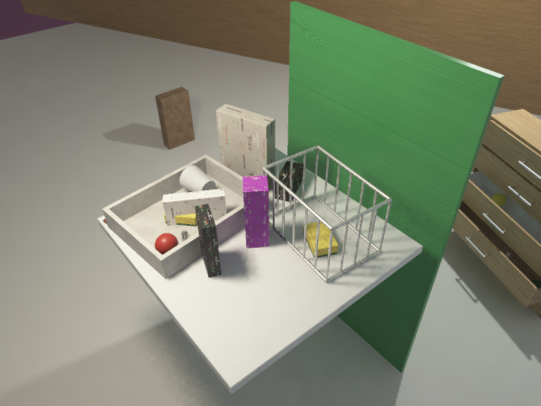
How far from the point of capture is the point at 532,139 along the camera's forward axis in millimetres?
2010

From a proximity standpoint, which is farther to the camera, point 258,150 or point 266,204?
point 258,150

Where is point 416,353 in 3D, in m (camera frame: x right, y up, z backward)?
(0.634, -0.656, -2.004)

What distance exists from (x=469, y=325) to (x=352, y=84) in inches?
51.75

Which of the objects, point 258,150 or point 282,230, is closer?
point 282,230

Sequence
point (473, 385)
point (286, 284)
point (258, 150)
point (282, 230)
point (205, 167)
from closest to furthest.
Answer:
point (286, 284) < point (282, 230) < point (258, 150) < point (205, 167) < point (473, 385)

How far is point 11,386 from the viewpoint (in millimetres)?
1903

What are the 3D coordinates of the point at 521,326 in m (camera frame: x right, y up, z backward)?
(1.148, -0.563, -2.109)

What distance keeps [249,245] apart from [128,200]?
407 mm

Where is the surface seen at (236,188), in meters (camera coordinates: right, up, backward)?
(-0.114, 0.049, -1.530)

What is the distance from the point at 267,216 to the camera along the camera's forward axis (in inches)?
50.25

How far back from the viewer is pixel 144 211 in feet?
4.842

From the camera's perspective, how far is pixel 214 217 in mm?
1434

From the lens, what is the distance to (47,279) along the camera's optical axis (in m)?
2.339

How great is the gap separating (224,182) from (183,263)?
37.7cm

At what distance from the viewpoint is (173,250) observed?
4.080ft

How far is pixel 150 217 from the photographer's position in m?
1.454

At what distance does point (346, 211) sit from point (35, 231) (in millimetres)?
1984

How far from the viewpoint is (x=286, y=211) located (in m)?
1.479

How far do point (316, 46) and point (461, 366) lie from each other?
4.745 ft

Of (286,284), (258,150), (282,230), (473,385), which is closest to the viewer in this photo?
(286,284)

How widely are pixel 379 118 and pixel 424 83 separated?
0.208 m

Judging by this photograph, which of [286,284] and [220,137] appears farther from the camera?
[220,137]
